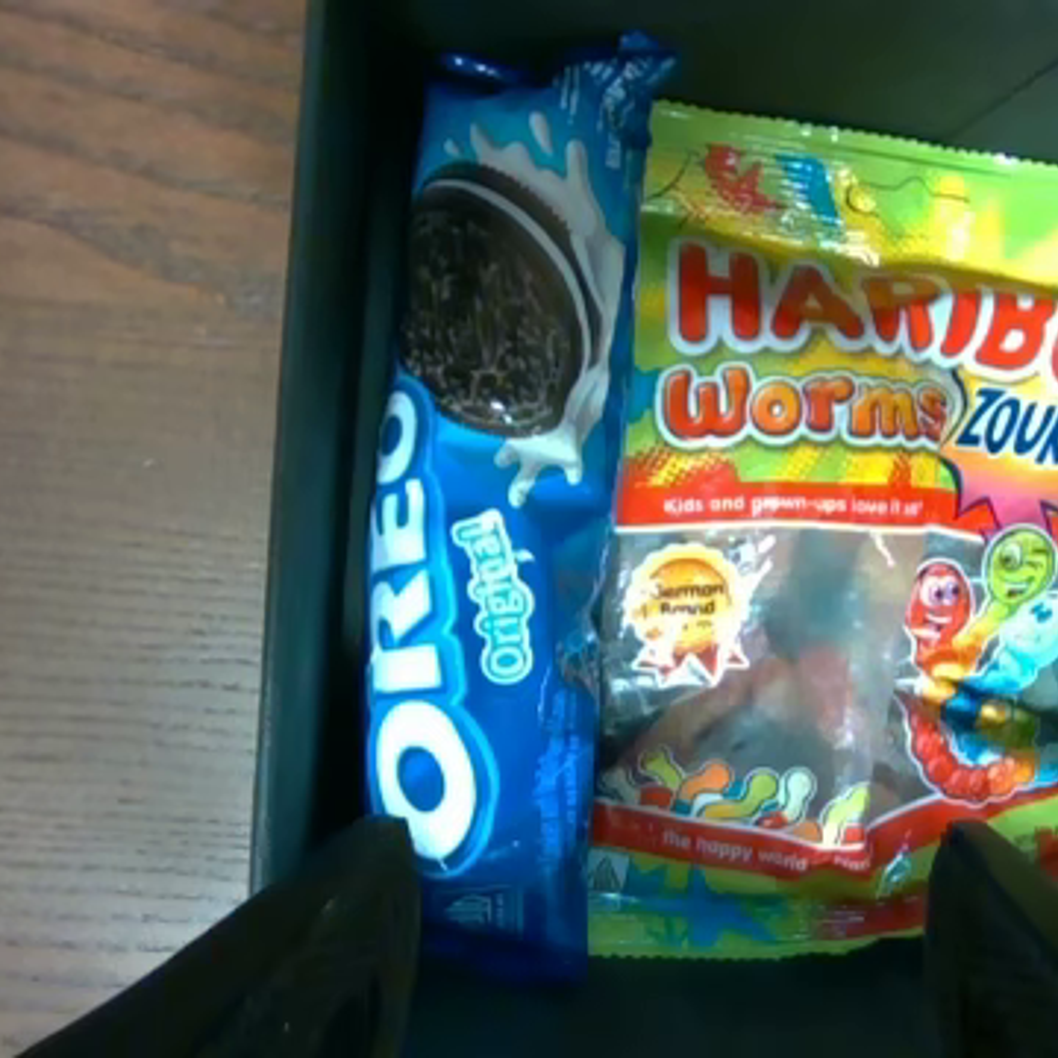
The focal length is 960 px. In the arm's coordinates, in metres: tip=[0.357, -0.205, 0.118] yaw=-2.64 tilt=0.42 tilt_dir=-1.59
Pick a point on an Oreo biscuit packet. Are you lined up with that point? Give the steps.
Oreo biscuit packet: pixel (489, 501)
Where the gripper would land: (560, 663)
Offset right in the image ≈ -0.013 m
Offset up in the image ≈ 0.031 m
Image right, in the arm's axes = (cos(yaw), sin(yaw)) = (cos(-2.64), sin(-2.64)) = (-0.877, -0.481)
Image up, in the arm's axes = (-sin(yaw), cos(yaw)) = (0.481, -0.877)
Move = offset right * image right + offset up * image up = -0.013 * (-0.877, -0.481) + 0.031 * (0.481, -0.877) = (0.026, -0.021) m
Target = tip + move = (0.357, -0.205) + (0.026, -0.021) = (0.383, -0.226) m
Distance to move = sqrt(0.026^2 + (-0.021)^2) = 0.033 m
Lined up (within 0.02 m)? 0.033 >= 0.02, so no
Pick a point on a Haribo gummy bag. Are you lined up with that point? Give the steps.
Haribo gummy bag: pixel (894, 501)
Where the gripper would land: (560, 663)
Offset right in the image ≈ 0.073 m
Offset up in the image ≈ 0.029 m
Image right, in the arm's axes = (cos(yaw), sin(yaw)) = (cos(-2.64), sin(-2.64)) = (-0.877, -0.481)
Image up, in the arm's axes = (-sin(yaw), cos(yaw)) = (0.481, -0.877)
Move = offset right * image right + offset up * image up = 0.073 * (-0.877, -0.481) + 0.029 * (0.481, -0.877) = (-0.050, -0.061) m
Target = tip + move = (0.357, -0.205) + (-0.050, -0.061) = (0.307, -0.266) m
Distance to move = sqrt((-0.050)^2 + (-0.061)^2) = 0.079 m
Lined up (within 0.02 m)? 0.079 >= 0.02, so no
